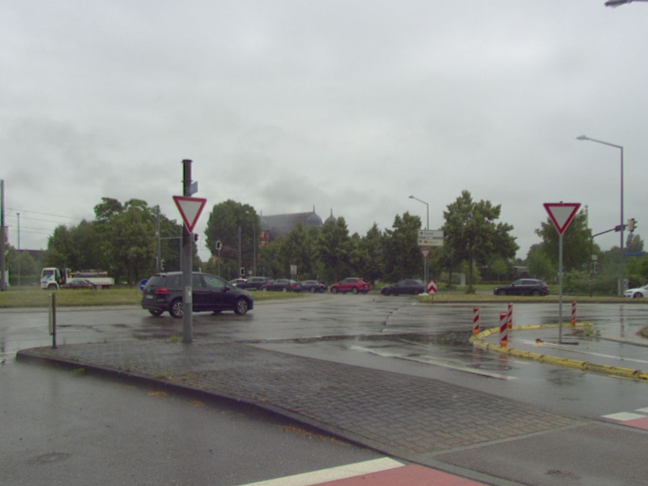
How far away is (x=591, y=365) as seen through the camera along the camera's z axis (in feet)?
33.4

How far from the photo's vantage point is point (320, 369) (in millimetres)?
8613

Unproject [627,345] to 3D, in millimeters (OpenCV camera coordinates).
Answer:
(7023, 2308, 14654)

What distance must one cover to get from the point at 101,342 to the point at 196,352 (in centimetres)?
281

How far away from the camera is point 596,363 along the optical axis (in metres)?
10.1

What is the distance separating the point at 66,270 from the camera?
7450 centimetres

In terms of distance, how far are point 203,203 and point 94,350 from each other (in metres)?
3.57

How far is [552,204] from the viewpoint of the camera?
586 inches

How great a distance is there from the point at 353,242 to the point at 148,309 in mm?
59648

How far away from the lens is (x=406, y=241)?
234 feet

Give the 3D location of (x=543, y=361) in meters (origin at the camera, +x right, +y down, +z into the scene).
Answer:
(3.88, 2.04, 11.12)

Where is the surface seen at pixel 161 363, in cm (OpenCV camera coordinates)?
(-252, 181, 938)

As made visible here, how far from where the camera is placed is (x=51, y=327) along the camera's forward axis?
11.3 meters

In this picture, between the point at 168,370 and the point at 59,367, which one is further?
the point at 59,367

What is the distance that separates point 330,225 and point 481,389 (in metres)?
64.9

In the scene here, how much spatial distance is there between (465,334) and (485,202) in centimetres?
4964

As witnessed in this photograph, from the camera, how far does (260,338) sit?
1549 cm

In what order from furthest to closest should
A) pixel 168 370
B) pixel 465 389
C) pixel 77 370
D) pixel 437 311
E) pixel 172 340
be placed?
pixel 437 311
pixel 465 389
pixel 172 340
pixel 77 370
pixel 168 370

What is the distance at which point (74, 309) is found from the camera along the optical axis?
26.1 meters

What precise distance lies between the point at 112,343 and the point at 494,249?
5495 cm

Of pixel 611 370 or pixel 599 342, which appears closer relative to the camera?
pixel 611 370

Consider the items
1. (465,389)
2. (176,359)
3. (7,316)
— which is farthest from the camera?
(7,316)

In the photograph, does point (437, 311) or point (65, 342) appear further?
point (437, 311)
